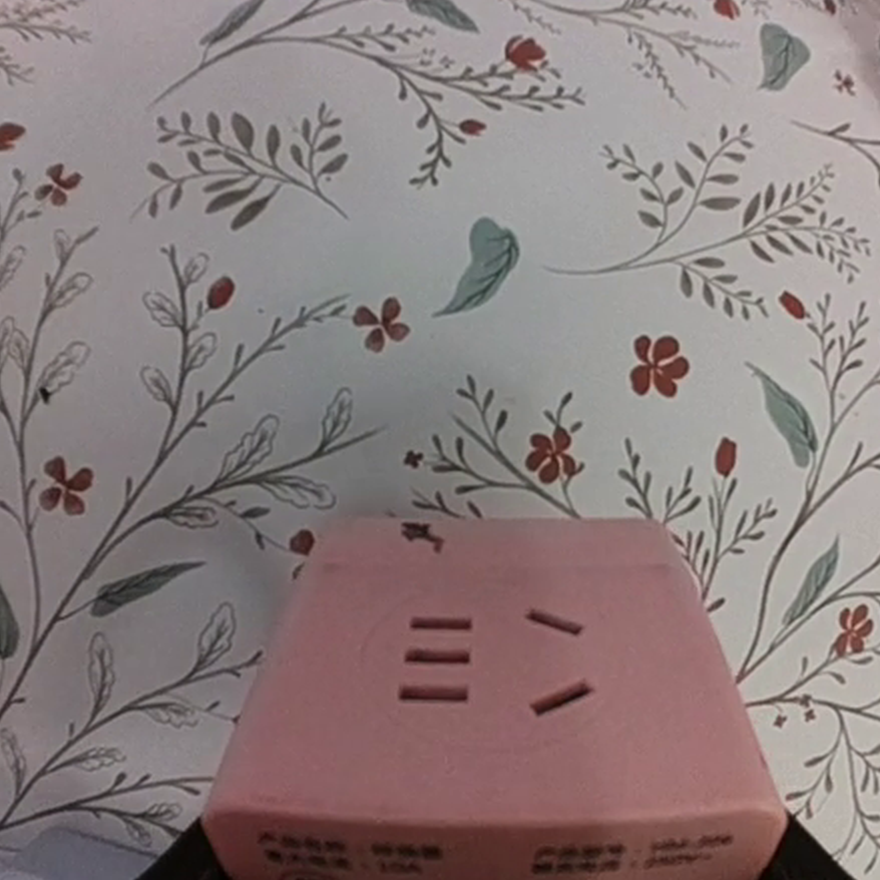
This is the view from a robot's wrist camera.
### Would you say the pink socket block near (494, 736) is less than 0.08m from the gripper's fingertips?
Yes

